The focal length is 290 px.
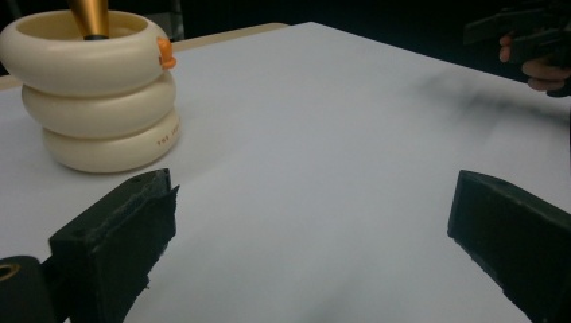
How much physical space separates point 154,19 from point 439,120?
1.824 metres

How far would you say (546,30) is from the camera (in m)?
0.329

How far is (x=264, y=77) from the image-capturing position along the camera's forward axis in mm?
411

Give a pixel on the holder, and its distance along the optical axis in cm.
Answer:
(94,86), 18.5 cm

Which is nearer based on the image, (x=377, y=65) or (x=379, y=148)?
(x=379, y=148)

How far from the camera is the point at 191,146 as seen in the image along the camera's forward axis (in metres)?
0.275

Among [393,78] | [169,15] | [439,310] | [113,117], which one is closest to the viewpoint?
[439,310]

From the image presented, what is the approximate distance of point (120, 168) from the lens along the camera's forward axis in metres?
0.227

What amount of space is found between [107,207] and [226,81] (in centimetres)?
34.6

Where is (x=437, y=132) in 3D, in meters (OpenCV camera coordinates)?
(0.179, -0.034, 0.344)

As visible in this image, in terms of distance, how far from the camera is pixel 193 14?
1708 millimetres

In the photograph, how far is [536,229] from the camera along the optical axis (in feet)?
0.218

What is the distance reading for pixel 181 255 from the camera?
7.36 inches

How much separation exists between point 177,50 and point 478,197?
528 mm

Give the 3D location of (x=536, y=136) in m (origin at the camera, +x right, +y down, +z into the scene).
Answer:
(0.313, -0.031, 0.362)

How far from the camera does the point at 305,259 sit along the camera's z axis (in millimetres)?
195

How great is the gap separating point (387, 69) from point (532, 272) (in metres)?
0.469

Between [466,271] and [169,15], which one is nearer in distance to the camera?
[466,271]
